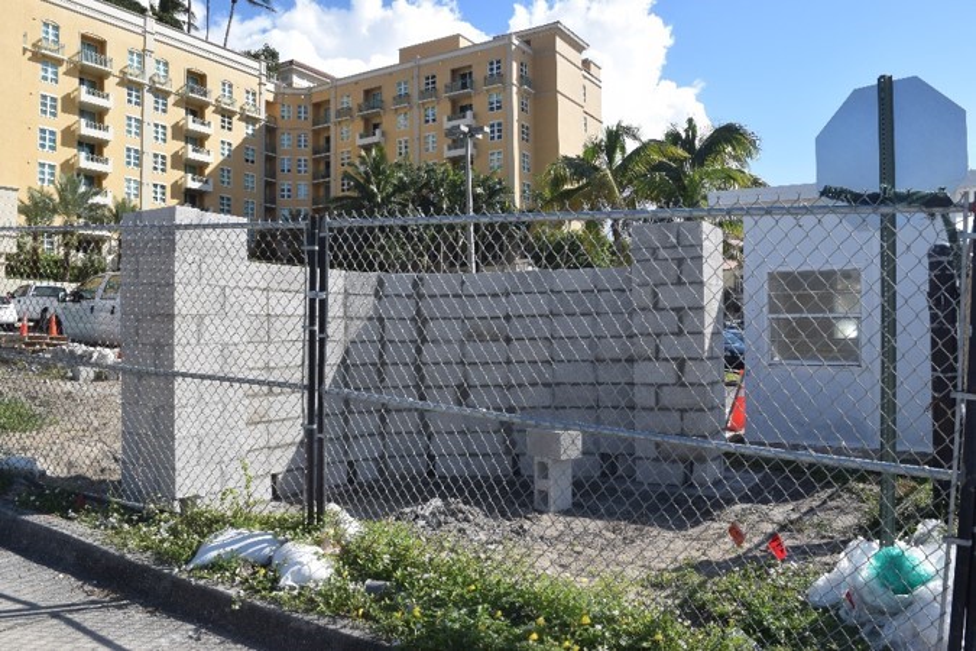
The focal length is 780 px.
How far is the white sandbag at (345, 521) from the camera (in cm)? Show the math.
Endpoints: (325, 504), (356, 535)
Actual span ≈ 25.1 cm
Span in the image = √((356 − 325)² + (535 − 504)²) = 44 px
Distance from the camera = focal length × actual span / span in the image = 780 × 25.1 / 44 = 445.0 cm
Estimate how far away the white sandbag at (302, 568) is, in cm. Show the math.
Endpoints: (271, 564), (332, 564)
Actual span ≈ 30.1 cm
Span in the image = 332 − 271 = 61 px
Distance from the camera = focal length × actual span / span in the image = 780 × 30.1 / 61 = 384.9 cm
